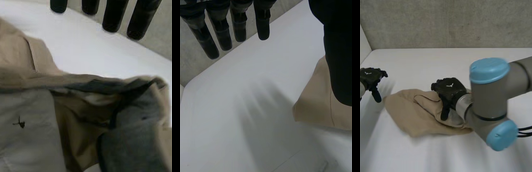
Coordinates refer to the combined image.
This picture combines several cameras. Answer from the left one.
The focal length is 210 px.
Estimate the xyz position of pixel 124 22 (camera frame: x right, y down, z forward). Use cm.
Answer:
(13.4, -22.1, 73.5)

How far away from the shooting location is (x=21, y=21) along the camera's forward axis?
1.674 ft

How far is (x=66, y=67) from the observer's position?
1.253 feet

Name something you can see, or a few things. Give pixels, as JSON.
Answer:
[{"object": "waistband", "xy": [45, 81]}]

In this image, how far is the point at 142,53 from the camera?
2.103 feet

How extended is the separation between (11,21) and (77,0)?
17.02 inches

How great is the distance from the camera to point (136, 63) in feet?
1.76

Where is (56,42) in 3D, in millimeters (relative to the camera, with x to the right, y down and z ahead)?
(-67, -100, 467)

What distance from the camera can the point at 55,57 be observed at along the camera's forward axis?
401 millimetres

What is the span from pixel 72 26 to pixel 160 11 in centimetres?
27.5

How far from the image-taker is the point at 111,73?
433mm

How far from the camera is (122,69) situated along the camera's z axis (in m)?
0.47

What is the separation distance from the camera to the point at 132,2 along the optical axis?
70.3 cm
